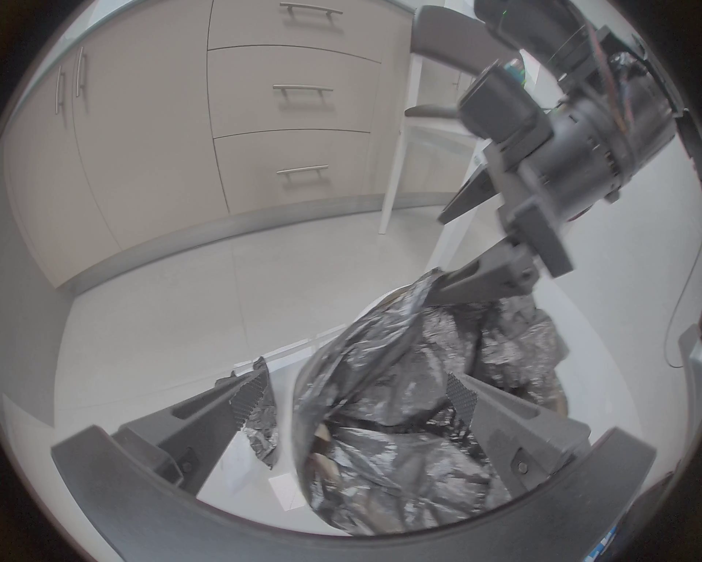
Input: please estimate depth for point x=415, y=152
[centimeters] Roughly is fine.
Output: 62 centimeters
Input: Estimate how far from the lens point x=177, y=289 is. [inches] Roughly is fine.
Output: 16 inches
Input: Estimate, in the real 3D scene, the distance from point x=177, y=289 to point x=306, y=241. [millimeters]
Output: 425 millimeters
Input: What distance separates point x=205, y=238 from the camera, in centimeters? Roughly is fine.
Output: 54 centimeters
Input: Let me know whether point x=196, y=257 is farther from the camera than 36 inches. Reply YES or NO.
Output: NO
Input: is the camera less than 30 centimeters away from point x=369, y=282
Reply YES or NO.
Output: NO
